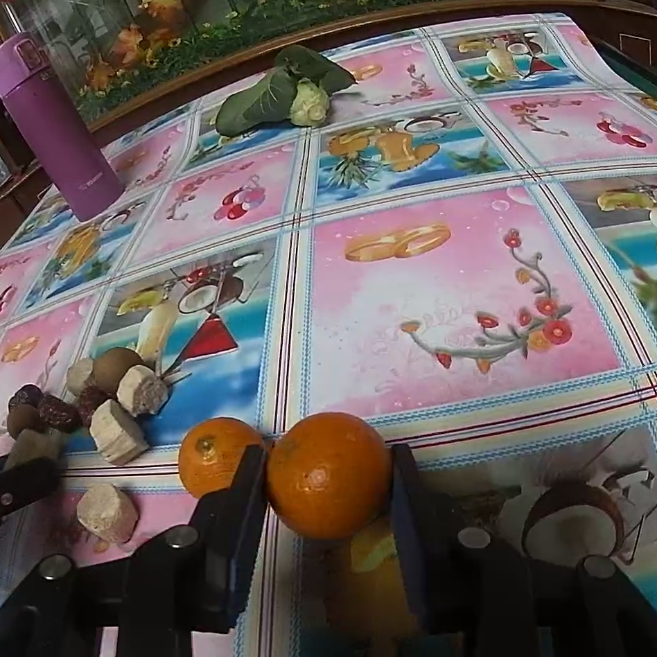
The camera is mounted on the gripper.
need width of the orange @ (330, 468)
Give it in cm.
Roughly 3.2 centimeters.
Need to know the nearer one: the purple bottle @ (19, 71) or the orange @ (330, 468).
The orange.
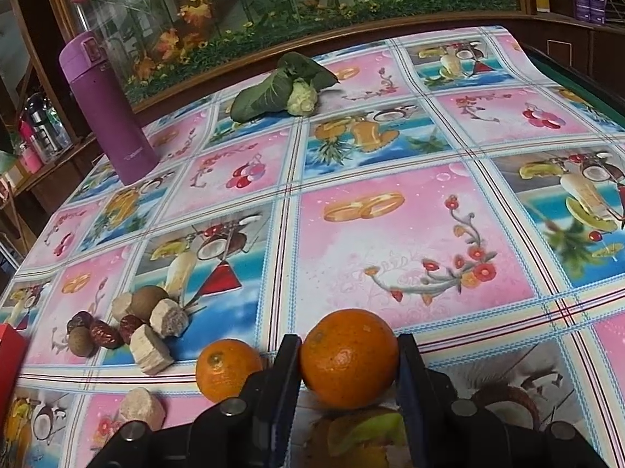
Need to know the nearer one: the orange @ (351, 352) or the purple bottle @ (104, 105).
The orange.
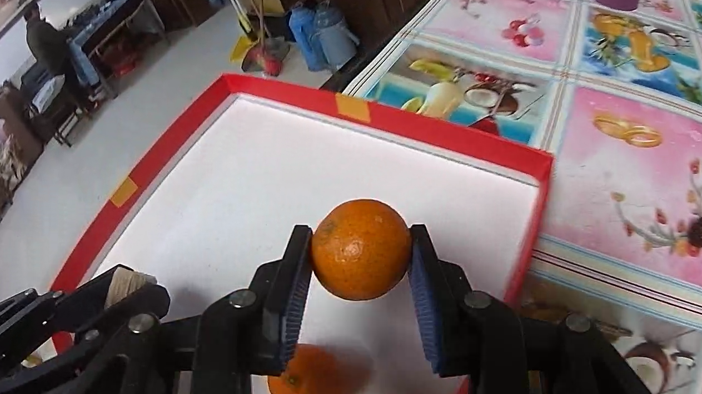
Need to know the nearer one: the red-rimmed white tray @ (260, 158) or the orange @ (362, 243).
The orange.
